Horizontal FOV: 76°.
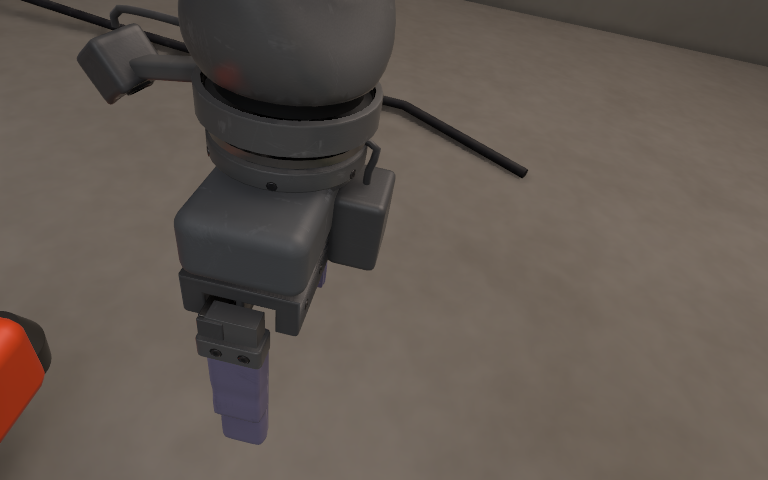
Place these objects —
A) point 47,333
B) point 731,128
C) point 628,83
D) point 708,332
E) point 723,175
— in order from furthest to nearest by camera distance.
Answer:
point 628,83
point 731,128
point 723,175
point 708,332
point 47,333

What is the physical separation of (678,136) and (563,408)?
107.7 centimetres

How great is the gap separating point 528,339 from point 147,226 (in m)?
0.624

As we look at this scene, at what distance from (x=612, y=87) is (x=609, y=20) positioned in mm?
667

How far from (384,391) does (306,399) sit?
0.328 ft

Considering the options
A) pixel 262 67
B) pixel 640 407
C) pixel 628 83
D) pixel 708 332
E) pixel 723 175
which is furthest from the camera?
pixel 628 83

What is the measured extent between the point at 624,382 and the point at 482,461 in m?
0.266

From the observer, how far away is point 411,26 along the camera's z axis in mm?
1759

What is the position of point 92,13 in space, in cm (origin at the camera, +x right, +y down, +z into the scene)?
(-82.5, -64.1, 140.5)

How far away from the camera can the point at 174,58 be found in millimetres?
201

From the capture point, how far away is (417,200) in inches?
38.18

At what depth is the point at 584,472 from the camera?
0.600 m

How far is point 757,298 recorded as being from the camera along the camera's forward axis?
90.6cm

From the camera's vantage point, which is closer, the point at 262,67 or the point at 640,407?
the point at 262,67

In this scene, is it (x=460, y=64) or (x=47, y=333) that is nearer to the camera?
(x=47, y=333)

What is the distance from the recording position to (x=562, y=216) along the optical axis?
1007mm

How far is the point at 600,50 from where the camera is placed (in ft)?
6.220

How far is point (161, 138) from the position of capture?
0.992 m

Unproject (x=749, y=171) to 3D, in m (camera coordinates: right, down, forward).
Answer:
(0.959, -0.180, 1.302)

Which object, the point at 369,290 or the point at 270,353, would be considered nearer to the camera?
the point at 270,353

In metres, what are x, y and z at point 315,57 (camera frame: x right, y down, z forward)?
(-0.020, -0.054, 0.147)

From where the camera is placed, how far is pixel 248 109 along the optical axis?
0.165 m

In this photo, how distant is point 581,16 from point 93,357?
2189mm
